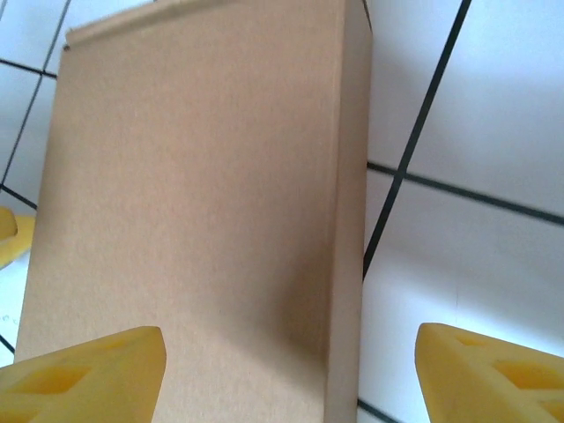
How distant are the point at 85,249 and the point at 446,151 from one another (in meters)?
0.168

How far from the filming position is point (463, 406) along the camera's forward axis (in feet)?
0.229

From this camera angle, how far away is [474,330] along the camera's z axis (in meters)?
0.136

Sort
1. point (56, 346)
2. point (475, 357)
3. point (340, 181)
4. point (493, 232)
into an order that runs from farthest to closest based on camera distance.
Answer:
point (56, 346) → point (493, 232) → point (340, 181) → point (475, 357)

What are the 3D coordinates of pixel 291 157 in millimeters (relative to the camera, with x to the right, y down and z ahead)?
(3, -20, 122)

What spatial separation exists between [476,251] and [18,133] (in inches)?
13.49

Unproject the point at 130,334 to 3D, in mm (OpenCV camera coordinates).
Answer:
(-36, 29, 83)

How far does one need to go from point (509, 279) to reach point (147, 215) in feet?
0.486

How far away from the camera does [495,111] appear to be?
0.144 m

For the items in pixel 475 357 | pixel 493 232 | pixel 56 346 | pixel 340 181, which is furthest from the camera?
pixel 56 346

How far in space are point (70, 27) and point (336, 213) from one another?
293 millimetres

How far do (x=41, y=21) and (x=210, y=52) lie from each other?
25.2cm

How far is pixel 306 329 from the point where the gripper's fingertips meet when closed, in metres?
0.019

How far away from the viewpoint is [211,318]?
126mm

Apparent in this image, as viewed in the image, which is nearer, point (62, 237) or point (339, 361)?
point (339, 361)

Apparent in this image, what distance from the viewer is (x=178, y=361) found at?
13.0cm

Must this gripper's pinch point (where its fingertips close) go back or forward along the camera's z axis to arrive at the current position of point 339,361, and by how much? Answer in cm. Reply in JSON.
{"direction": "forward", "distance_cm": 2.7}

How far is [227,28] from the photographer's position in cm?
14.3

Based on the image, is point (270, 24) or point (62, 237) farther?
point (62, 237)

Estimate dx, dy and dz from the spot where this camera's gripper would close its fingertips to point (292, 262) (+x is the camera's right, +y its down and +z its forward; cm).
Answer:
(0.1, -1.9, 2.3)

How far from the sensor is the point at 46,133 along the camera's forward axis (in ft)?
0.890

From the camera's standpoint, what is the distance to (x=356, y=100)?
0.460 feet

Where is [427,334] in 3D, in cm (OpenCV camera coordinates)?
(3.6, 2.9, 8.5)

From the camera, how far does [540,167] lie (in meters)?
0.135

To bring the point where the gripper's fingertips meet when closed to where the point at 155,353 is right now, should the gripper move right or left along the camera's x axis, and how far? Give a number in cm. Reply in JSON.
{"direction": "left", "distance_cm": 3.5}

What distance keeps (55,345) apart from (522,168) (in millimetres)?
217

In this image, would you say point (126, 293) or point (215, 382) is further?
point (126, 293)
